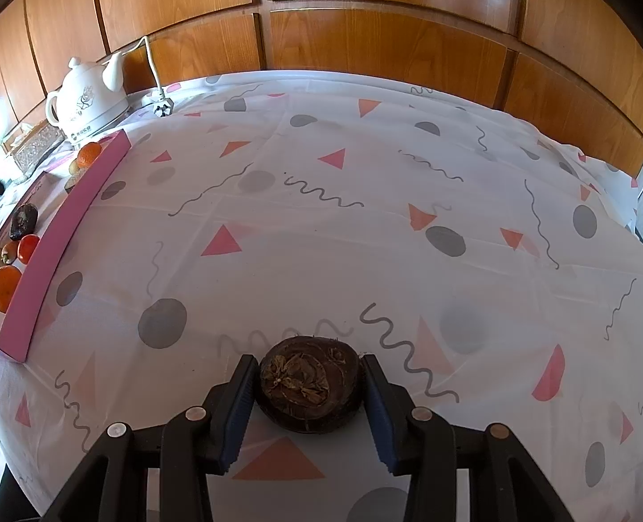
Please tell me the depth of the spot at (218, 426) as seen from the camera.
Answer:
About 7 centimeters
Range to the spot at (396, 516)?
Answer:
About 7 centimeters
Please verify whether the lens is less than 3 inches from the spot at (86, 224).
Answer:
No
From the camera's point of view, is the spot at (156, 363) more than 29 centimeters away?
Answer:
No
